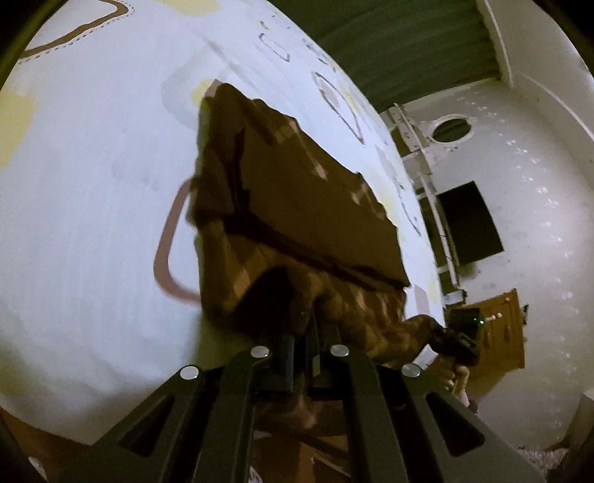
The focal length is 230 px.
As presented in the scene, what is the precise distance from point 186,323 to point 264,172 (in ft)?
0.425

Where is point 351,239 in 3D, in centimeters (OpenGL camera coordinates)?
(6.3, 1.1, -26.9)

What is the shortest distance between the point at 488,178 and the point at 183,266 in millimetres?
2861

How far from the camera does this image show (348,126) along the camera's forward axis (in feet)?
1.885

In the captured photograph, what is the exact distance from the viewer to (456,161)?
2120mm

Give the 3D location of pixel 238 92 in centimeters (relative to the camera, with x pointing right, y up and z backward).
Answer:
(-6.1, 15.7, -18.3)

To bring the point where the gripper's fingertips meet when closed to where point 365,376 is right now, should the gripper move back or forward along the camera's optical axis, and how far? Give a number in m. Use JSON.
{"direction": "back", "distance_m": 0.065}

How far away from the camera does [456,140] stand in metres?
2.155

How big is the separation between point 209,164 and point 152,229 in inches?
2.65

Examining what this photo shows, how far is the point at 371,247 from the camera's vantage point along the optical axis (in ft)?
1.013

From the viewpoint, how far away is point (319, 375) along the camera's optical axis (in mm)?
75

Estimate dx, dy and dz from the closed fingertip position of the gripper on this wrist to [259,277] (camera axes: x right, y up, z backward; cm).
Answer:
(-2.8, 1.4, -3.0)

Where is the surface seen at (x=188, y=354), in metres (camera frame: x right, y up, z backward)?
(-0.065, -0.062, -0.112)

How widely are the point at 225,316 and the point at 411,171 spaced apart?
2.667 metres

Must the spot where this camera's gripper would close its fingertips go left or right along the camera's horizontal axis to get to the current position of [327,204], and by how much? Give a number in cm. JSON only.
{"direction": "right", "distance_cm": 3.3}

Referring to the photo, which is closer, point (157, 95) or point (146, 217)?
point (146, 217)

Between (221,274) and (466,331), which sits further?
(466,331)

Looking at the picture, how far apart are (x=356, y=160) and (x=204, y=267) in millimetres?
468

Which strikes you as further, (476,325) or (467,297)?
(467,297)

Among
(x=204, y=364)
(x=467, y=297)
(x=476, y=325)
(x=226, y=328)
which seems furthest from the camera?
(x=467, y=297)

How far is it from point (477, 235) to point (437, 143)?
1437 millimetres

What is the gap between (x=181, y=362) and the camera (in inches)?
4.22

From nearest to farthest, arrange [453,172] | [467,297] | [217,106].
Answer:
[217,106], [467,297], [453,172]

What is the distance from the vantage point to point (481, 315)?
1.110 feet

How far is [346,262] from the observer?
24.0 cm

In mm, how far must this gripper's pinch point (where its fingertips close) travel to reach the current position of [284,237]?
65

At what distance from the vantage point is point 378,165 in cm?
68.5
